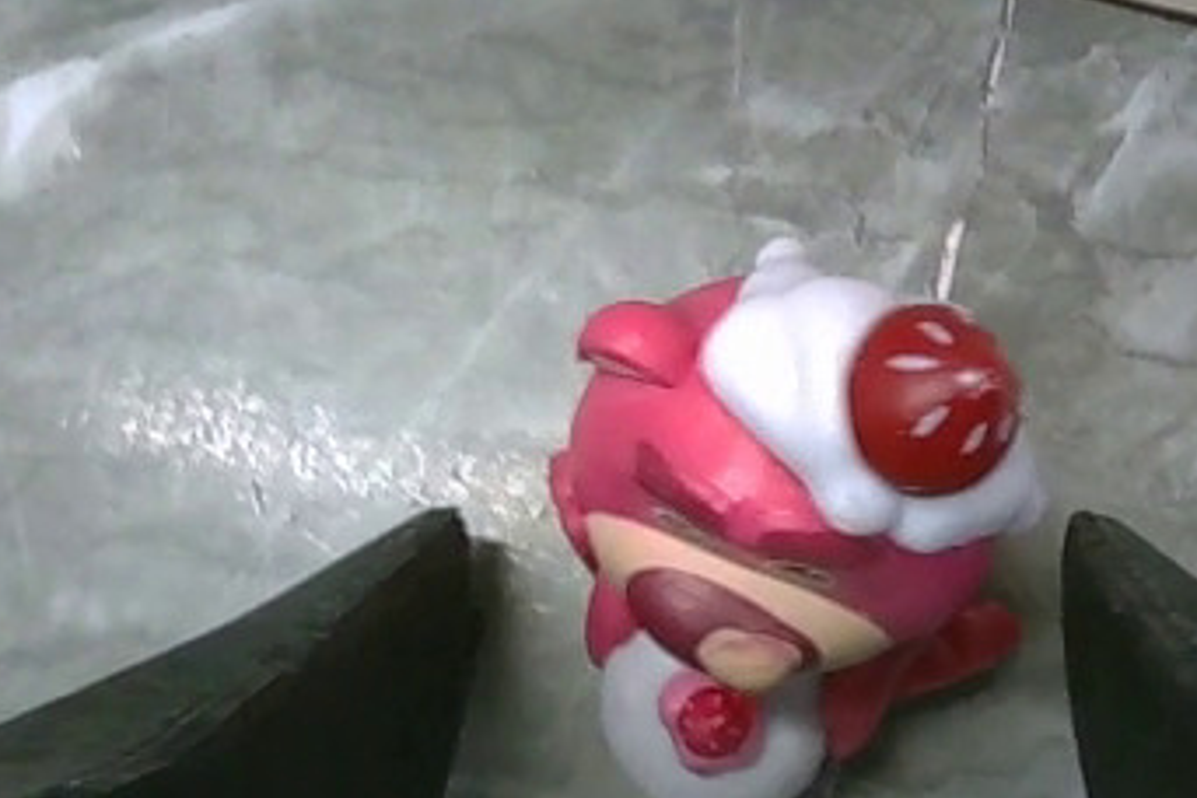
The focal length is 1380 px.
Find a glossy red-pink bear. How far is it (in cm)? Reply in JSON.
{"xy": [796, 474], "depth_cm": 9.8}
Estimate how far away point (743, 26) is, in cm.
17.0
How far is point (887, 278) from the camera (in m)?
0.162
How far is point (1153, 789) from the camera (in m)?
0.107
